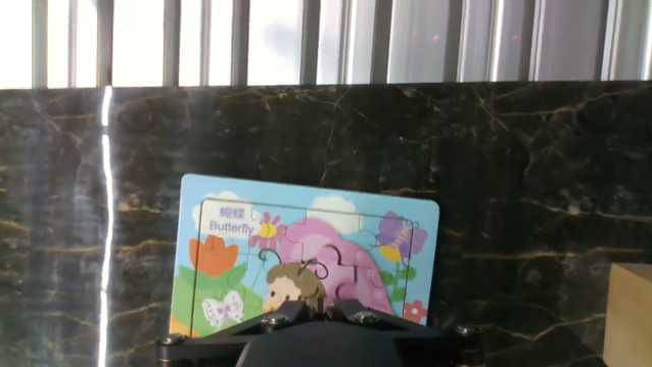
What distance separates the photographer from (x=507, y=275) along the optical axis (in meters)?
0.26

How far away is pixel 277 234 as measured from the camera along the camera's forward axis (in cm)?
26.4

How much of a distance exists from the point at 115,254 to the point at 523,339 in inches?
9.55

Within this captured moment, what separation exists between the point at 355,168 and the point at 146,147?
0.12 meters

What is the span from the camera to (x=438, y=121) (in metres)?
0.26

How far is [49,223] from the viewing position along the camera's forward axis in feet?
0.91

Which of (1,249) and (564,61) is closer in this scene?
(564,61)

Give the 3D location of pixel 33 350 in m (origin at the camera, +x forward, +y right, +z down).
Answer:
(0.288, -0.181, 0.103)

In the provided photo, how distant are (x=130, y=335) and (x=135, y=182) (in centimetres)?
9.3

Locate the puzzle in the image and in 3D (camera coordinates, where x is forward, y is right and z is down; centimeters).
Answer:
(305, 249), at (26.4, -1.2, 3.8)

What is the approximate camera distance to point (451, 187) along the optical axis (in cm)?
25.9

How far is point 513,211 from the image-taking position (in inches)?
10.15

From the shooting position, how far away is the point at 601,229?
0.837 ft

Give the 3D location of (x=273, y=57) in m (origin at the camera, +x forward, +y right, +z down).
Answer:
(0.261, -0.030, -0.071)

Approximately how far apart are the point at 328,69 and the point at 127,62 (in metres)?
0.12

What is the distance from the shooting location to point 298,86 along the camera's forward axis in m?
0.26

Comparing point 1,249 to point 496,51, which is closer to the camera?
point 496,51
